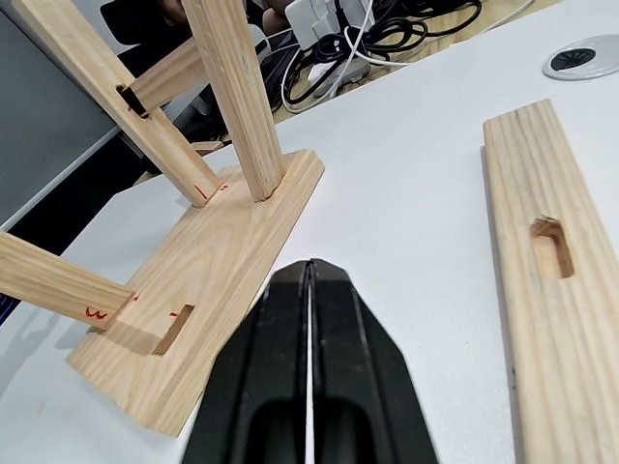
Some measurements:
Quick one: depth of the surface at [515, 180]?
roughly 148 mm
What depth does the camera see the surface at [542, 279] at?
roughly 113 mm
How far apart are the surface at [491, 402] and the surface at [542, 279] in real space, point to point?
roughly 51 mm
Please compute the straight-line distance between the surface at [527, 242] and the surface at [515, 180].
roughly 41 mm
